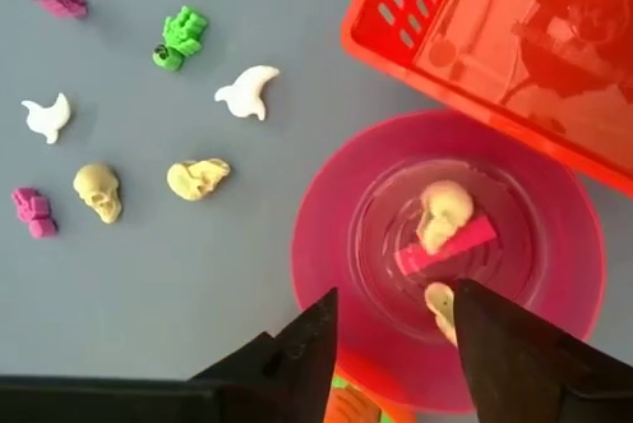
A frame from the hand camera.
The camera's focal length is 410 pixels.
Q: How far back from the lens is the pink bowl at <539, 263>? [centimetres]
A: 18.5 centimetres.
Q: How wide is the cream skull at <96, 184>, for grasping purposes? [centimetres]
A: 2.2 centimetres.
Q: Report the depth value at the red basket at <604, 76>. [centimetres]
A: 17.1 centimetres.
Q: What's the distance from my viewpoint to the cream skull at <96, 184>? [centimetres]
A: 23.8 centimetres.
